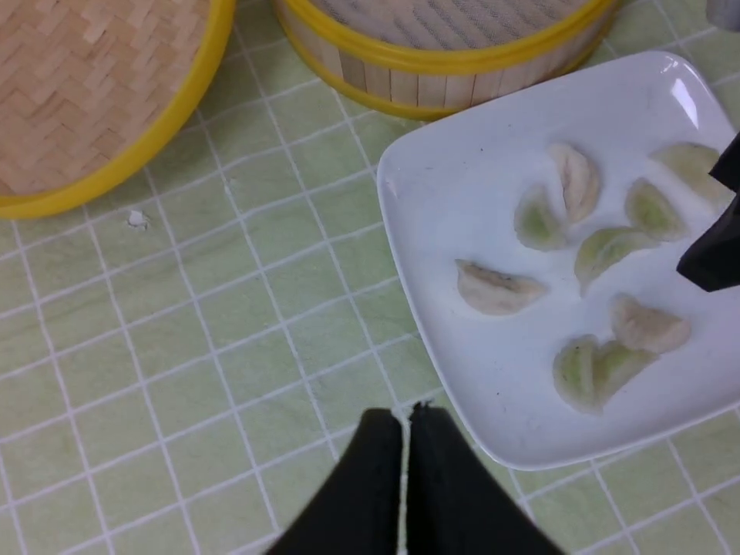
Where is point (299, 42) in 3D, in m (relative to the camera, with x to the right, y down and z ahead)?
(-0.048, -0.162, 0.484)

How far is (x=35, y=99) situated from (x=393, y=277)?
0.915 ft

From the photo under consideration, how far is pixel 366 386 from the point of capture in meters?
0.44

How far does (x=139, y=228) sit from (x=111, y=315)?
0.06 m

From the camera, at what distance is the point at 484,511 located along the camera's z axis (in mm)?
82

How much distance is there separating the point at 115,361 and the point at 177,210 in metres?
0.11

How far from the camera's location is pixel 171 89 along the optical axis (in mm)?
433

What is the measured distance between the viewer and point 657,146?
46.5 cm

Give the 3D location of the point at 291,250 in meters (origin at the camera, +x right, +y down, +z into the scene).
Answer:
(-0.052, -0.018, 0.463)

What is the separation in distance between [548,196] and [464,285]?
0.09m

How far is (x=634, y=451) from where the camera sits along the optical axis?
416 millimetres

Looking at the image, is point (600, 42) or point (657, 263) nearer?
point (657, 263)

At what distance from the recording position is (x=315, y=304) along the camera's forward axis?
45.3cm

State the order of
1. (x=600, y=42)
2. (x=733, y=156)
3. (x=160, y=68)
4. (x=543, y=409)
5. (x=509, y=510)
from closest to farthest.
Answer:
(x=509, y=510) < (x=733, y=156) < (x=543, y=409) < (x=160, y=68) < (x=600, y=42)

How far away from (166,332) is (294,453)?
11.5cm

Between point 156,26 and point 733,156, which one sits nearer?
point 733,156

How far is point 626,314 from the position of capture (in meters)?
0.43

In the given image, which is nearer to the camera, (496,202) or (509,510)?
(509,510)

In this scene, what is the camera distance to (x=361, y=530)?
0.254 ft

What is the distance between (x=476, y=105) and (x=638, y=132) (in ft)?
0.36

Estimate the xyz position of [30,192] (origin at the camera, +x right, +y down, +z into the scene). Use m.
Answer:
(-0.212, -0.053, 0.445)

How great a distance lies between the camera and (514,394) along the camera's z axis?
0.42 metres

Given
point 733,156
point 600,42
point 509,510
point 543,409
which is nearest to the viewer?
point 509,510
